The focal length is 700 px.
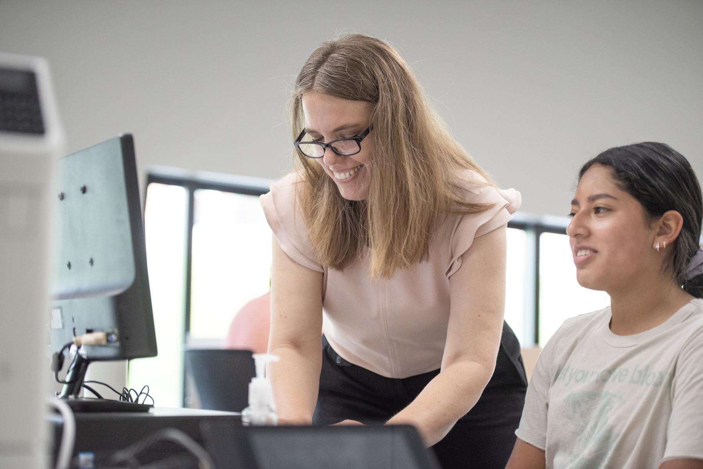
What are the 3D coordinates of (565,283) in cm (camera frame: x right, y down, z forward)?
(186, 43, 610)

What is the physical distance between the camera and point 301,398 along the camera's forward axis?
3.97ft

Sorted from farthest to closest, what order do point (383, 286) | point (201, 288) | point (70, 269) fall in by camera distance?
point (201, 288) → point (383, 286) → point (70, 269)

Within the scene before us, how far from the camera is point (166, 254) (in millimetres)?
4445

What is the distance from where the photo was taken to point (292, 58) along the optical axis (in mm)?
4762

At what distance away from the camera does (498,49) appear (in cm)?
564

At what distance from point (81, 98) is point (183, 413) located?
347 cm

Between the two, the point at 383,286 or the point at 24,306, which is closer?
the point at 24,306

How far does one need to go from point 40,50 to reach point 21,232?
3.90 meters

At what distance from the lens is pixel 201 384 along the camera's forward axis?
235 centimetres

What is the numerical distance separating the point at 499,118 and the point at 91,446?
5.07m

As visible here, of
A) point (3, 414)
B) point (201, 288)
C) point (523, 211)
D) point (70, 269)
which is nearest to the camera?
point (3, 414)

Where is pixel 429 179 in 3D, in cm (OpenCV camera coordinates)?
(14, -10, 128)

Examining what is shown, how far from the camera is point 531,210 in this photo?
5574mm

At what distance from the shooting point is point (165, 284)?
4.41m

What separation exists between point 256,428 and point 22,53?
3905 mm

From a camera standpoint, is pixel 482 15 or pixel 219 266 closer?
pixel 219 266

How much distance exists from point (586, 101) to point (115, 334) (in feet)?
18.2

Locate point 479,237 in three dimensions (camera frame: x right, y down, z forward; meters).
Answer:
(0.23, 0.01, 1.28)

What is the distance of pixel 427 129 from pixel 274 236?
1.25 feet

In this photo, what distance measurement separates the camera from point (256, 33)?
4.66 metres

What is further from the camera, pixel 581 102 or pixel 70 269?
pixel 581 102

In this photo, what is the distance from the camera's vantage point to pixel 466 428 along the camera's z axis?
1.39 meters
